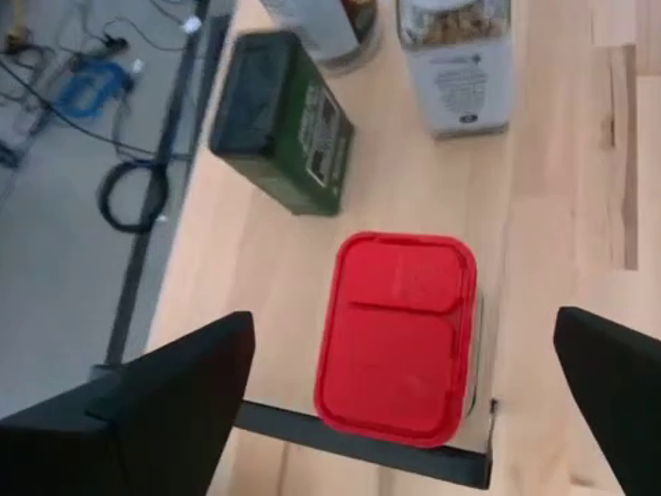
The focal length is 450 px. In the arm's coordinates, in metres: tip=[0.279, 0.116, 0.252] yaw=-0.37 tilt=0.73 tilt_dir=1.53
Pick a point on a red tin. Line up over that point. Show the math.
Red tin: pixel (394, 335)
Spot straight below the gripper: (431, 345)
Offset right in the picture ~ -0.011 m
Offset up in the picture ~ 0.003 m
Picture right, in the arm's axes = (cos(yaw), sin(yaw)) = (cos(-0.37), sin(-0.37)) = (0.932, -0.362)
Picture up, in the arm's axes = (-sin(yaw), cos(yaw)) = (0.362, 0.932)
Move = offset right * picture right + offset up * picture up = -0.011 * (0.932, -0.362) + 0.003 * (0.362, 0.932) = (-0.009, 0.007) m
Goal = tip + move = (0.279, 0.116) + (-0.009, 0.007) = (0.270, 0.123) m
Distance to move = sqrt((-0.009)**2 + 0.007**2) = 0.011 m
Lined up before the move (within 0.02 m)? 0.011 < 0.02, so yes
